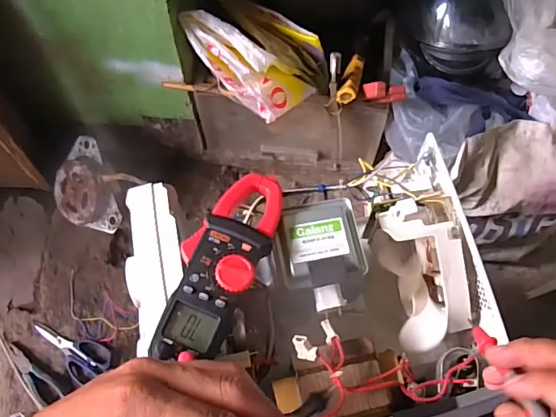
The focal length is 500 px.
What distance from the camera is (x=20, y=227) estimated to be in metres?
0.946

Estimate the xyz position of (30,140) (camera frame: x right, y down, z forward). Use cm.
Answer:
(-49.4, -14.0, 89.4)

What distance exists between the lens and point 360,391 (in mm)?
355

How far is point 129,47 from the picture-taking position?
69.1 centimetres

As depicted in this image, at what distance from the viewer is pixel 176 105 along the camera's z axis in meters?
0.804

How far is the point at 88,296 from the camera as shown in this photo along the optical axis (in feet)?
2.829

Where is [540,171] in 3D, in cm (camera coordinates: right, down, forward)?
(38.8, -6.1, 66.8)

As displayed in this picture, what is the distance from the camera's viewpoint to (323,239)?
40.5 cm

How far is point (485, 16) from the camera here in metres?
0.680

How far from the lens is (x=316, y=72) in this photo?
0.739 metres

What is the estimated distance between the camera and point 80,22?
652mm

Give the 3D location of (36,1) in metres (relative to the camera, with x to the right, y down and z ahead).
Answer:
(-0.357, -0.303, 0.618)
